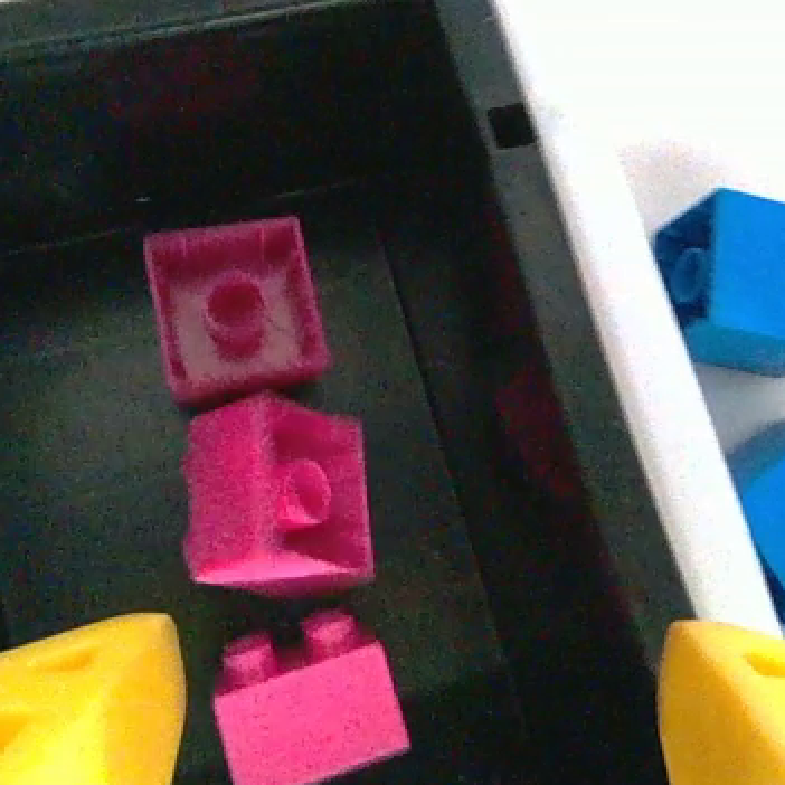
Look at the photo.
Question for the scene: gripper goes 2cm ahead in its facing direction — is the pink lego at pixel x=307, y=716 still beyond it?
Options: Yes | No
Yes

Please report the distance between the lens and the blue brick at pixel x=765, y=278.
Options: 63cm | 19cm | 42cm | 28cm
19cm

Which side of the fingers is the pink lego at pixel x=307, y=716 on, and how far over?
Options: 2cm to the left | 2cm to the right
2cm to the left

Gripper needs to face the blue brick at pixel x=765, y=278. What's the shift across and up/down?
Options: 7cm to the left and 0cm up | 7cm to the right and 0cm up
7cm to the right and 0cm up

